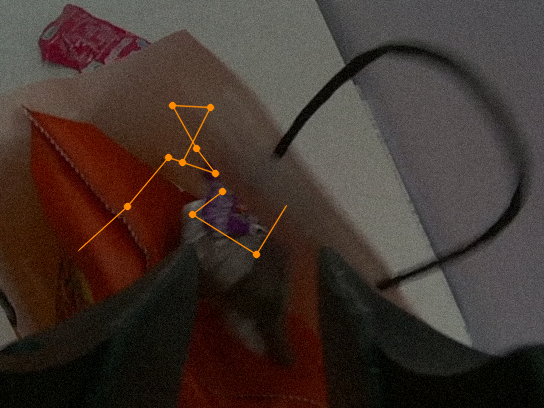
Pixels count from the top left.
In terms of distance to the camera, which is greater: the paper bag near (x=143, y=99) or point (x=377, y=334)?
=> The paper bag near (x=143, y=99)
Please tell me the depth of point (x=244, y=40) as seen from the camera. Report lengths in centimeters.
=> Approx. 56.7 cm
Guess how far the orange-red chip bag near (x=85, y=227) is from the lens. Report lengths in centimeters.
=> Approx. 19.6 cm
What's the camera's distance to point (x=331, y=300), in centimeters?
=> Approx. 11.0 cm
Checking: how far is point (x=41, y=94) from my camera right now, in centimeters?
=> Approx. 20.2 cm
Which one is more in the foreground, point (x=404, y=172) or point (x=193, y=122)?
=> Point (x=193, y=122)
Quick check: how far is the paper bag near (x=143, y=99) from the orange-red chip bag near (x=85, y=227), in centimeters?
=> Approx. 6.4 cm
